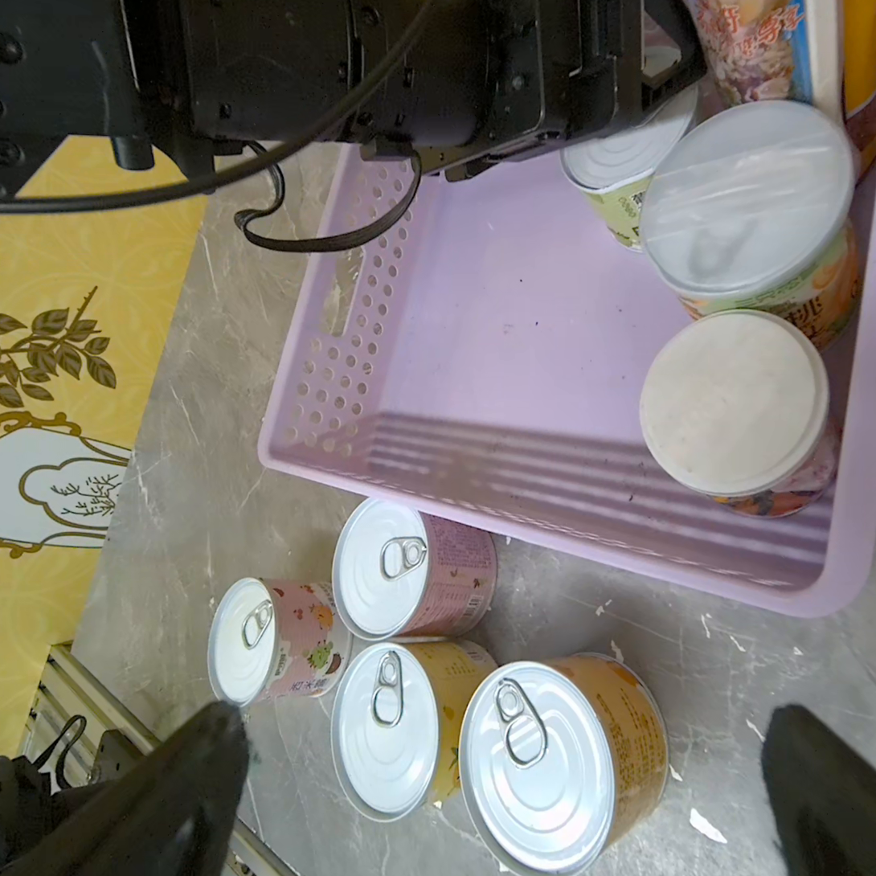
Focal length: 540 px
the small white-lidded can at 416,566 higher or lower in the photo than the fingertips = higher
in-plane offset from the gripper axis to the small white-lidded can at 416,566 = 4.3 centimetres left; 10.5 centimetres down
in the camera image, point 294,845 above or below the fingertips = below
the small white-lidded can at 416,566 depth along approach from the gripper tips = 16.3 centimetres
